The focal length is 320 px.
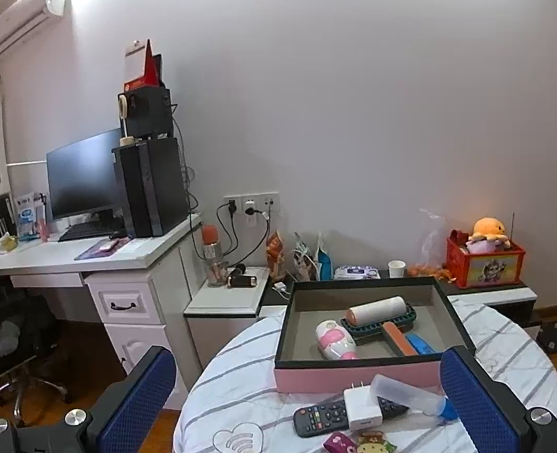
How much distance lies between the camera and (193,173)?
4.650ft

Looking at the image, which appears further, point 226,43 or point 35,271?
point 226,43

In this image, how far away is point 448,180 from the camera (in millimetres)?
1233

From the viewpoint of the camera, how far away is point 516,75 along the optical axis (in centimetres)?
104.2

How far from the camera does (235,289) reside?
4.263ft

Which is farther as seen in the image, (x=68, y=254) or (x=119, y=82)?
(x=119, y=82)

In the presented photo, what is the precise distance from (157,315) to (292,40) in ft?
3.89

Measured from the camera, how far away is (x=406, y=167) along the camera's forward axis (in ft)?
4.12

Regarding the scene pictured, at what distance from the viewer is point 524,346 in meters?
0.38

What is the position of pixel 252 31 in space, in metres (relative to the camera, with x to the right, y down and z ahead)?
(-0.128, -0.840, 1.197)

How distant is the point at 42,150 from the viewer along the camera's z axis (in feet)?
4.88

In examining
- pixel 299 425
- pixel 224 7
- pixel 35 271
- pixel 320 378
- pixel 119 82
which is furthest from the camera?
pixel 119 82

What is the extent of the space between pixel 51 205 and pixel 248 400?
1.58 metres

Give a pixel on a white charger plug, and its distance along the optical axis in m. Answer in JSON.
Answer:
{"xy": [362, 408], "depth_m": 0.318}

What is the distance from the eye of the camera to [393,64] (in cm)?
114.9

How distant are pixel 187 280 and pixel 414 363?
1.05 metres

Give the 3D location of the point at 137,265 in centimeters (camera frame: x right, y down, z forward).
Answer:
(-46.0, 11.8, 96.5)

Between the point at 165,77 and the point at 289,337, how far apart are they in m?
1.31
